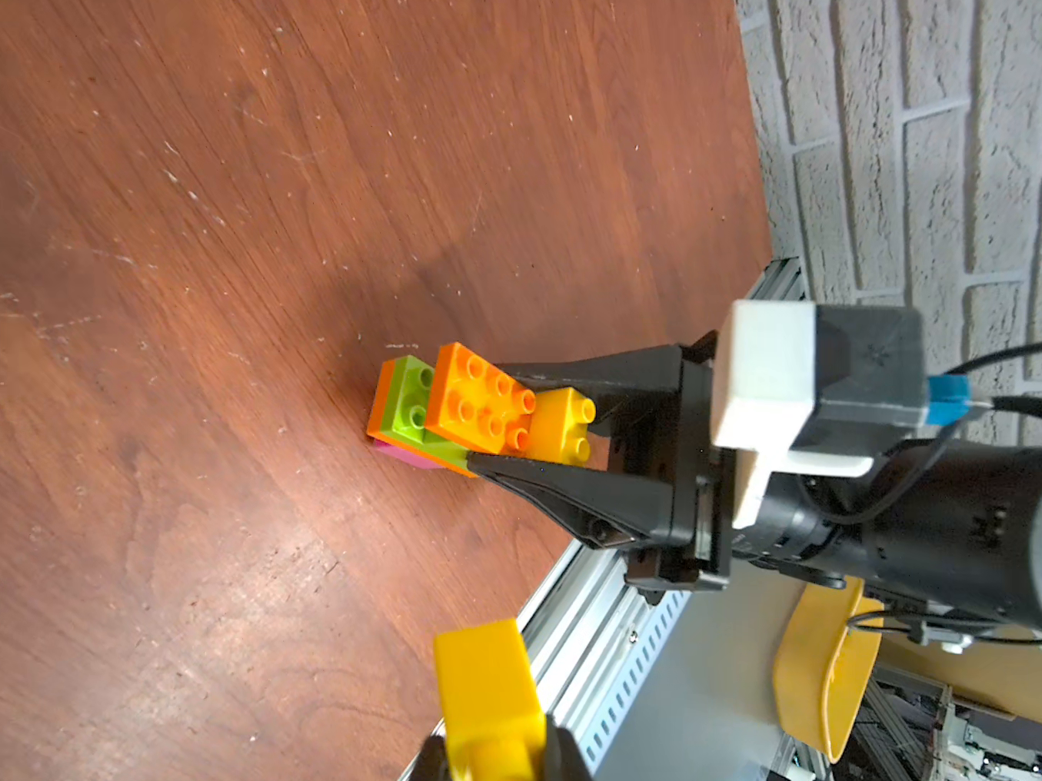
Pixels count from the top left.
the orange block at x=483, y=406 width (real) (centimeters):
3.2
the yellow lego brick at x=483, y=668 z distance from camera (centimeters):
7.9
the orange block at x=483, y=406 depth estimate (centimeters):
20.4
